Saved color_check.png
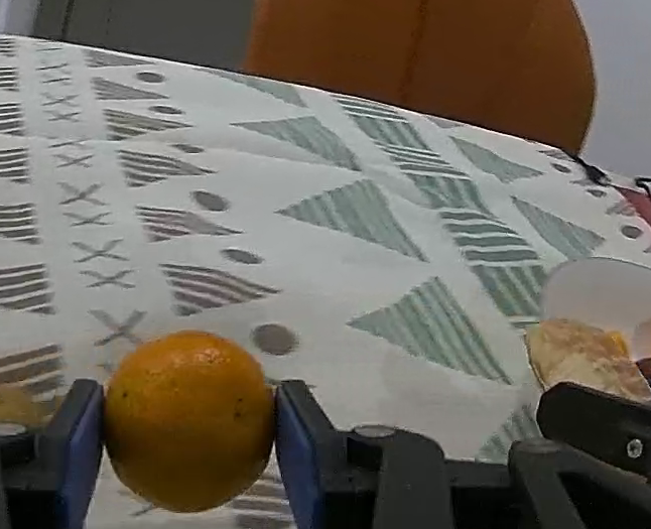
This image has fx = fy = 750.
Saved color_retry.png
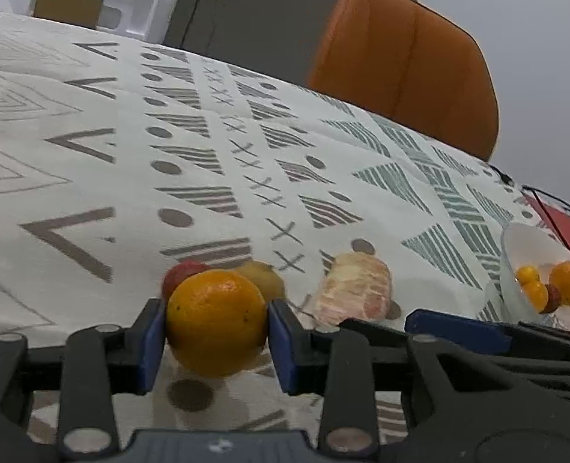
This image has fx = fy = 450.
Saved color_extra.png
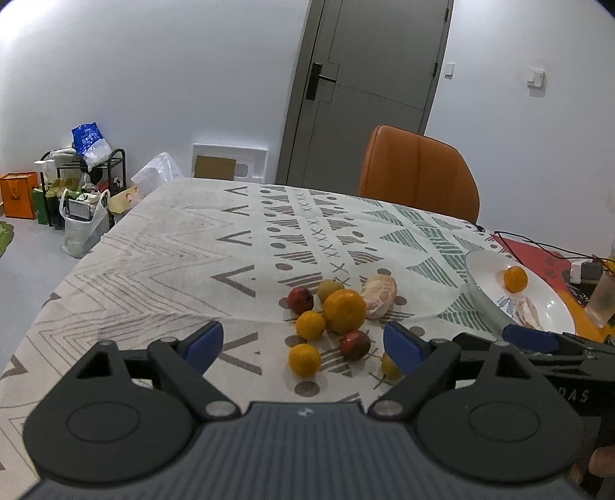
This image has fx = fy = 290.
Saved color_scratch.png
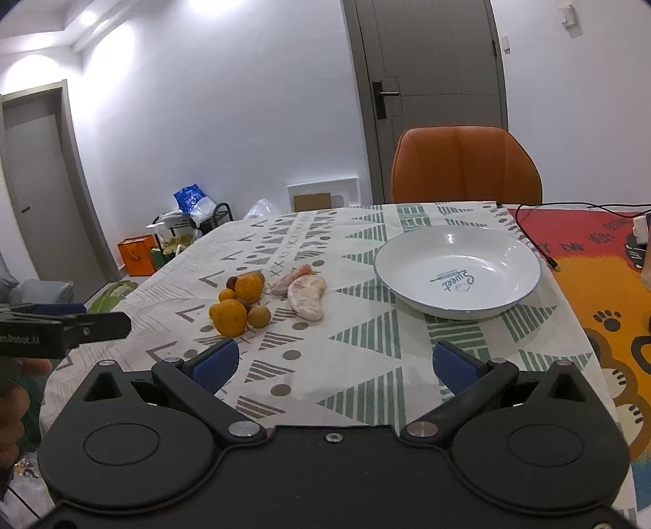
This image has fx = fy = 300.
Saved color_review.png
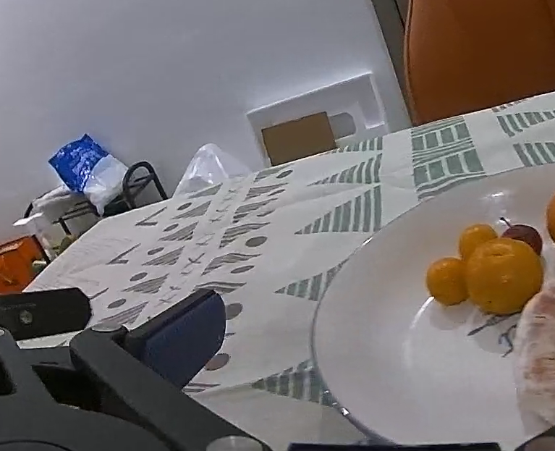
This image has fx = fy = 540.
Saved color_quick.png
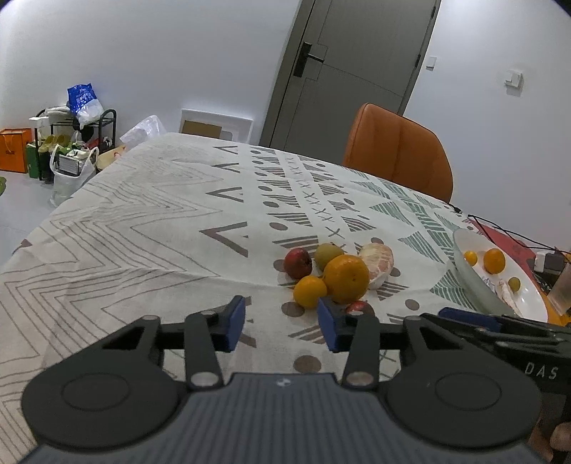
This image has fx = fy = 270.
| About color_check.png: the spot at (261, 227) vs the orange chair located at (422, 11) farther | the orange chair located at (422, 11) |
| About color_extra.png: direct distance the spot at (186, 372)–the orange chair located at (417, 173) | 910 mm |
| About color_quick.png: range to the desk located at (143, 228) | 207 mm |
